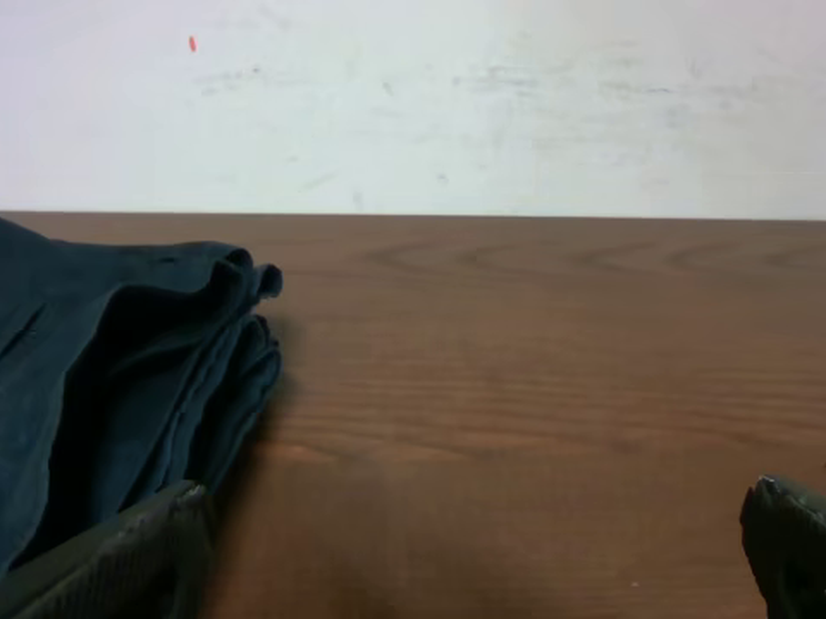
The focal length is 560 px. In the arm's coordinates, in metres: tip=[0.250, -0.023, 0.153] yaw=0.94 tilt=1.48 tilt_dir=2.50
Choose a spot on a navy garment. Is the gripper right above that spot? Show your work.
Navy garment: pixel (104, 360)
Where the gripper would land: below the image
Error right in the image ≈ -0.141 m
Error up in the image ≈ 0.108 m
Image right, in the arm's axes = (cos(yaw), sin(yaw)) = (cos(0.94), sin(0.94)) = (0.590, 0.808)
Image up, in the arm's axes = (-sin(yaw), cos(yaw)) = (-0.808, 0.590)
Move = error right · image right + error up · image up = -0.141 · (0.590, 0.808) + 0.108 · (-0.808, 0.590) = (-0.170, -0.050) m
Target = tip + move = (0.250, -0.023) + (-0.170, -0.050) = (0.080, -0.073) m
Distance to move = √((-0.170)² + (-0.050)²) = 0.177 m
Lined up (within 0.02 m)? 0.177 ≥ 0.02, so no
